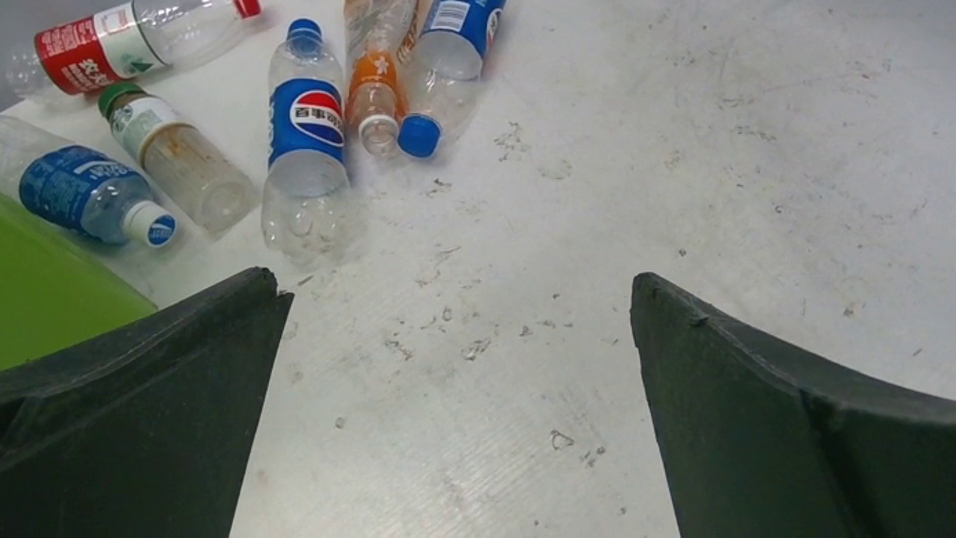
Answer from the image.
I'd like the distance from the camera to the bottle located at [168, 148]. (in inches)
18.0 in

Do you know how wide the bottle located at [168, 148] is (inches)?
1.9 in

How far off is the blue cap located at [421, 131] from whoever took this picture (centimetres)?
44.9 cm

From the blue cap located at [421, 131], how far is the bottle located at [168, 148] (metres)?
0.196 m

